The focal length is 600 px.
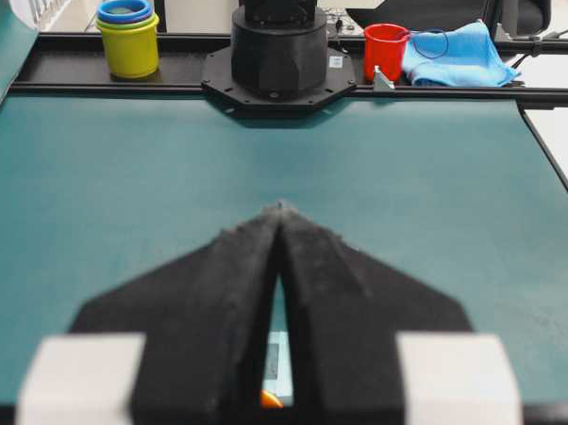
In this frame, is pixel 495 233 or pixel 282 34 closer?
pixel 495 233

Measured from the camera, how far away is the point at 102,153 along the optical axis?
2.236 feet

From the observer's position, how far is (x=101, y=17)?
78.0cm

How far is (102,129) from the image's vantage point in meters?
0.72

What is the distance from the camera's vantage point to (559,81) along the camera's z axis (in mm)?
935

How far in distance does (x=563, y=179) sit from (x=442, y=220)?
17.2 cm

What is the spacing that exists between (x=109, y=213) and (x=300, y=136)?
9.92 inches

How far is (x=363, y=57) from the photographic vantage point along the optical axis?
2.943 feet

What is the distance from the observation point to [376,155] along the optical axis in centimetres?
68.6

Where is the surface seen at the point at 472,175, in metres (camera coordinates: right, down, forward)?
(0.205, -0.040, 0.656)

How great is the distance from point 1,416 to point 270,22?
67.1cm

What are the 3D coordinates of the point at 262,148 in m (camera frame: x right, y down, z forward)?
(-0.025, -0.075, 0.700)

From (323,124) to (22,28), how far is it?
0.47m

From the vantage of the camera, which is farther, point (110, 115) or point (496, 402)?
point (110, 115)

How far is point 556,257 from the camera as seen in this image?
0.54 metres

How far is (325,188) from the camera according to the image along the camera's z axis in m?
0.63

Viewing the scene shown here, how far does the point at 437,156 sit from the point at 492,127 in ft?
0.37

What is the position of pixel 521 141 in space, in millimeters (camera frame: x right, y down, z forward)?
(284, -85, 722)

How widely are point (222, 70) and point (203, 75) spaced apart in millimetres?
28

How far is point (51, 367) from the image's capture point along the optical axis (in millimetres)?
90

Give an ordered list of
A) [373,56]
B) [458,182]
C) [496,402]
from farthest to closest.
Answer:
[373,56] > [458,182] > [496,402]

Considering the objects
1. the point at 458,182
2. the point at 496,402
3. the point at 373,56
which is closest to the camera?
the point at 496,402

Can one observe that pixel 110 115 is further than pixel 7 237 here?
Yes
